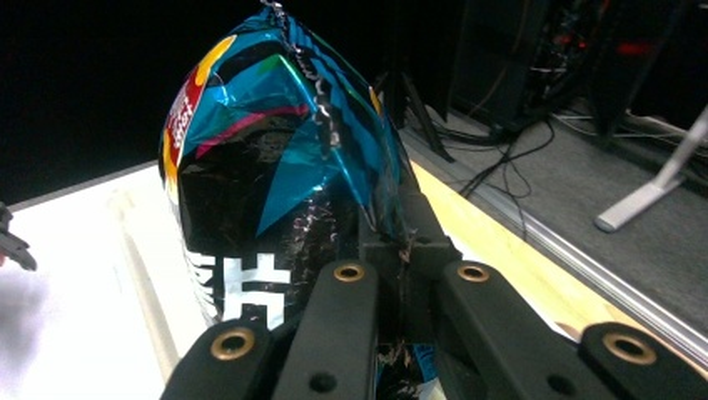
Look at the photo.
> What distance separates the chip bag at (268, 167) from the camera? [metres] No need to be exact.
The z-distance from the camera to the chip bag at (268, 167) is 0.10 m.
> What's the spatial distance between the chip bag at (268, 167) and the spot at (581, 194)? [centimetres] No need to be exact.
The segment joining the chip bag at (268, 167) and the spot at (581, 194) has a length of 158 cm.
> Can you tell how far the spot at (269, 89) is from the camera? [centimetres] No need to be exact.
In this image, the depth of the spot at (269, 89) is roughly 9 cm.
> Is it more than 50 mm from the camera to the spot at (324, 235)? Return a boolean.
True
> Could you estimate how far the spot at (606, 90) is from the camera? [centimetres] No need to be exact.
The range from the camera to the spot at (606, 90) is 148 cm.
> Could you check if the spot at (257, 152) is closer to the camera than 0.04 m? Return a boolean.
False
